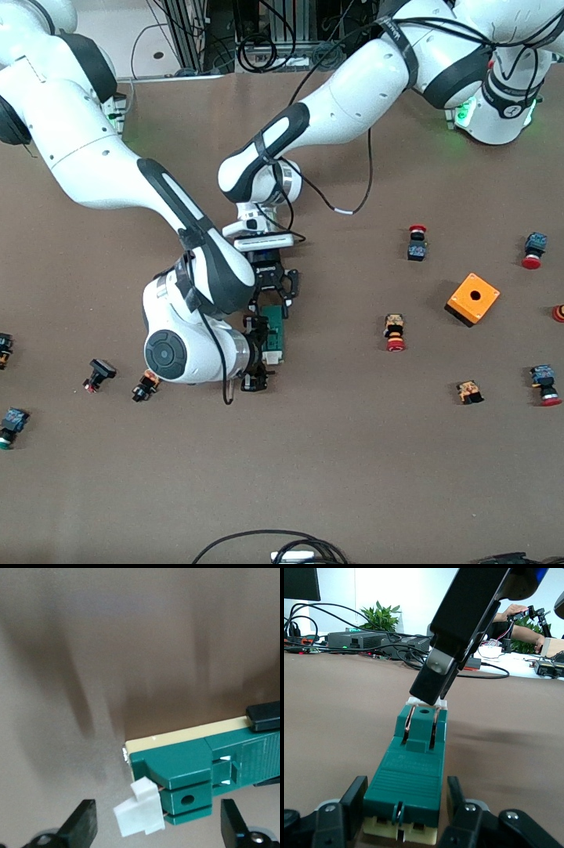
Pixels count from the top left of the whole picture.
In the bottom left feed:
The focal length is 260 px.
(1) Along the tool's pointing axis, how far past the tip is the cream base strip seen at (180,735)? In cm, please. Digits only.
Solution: 2.7
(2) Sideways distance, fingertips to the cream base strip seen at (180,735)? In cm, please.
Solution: 1.5 right
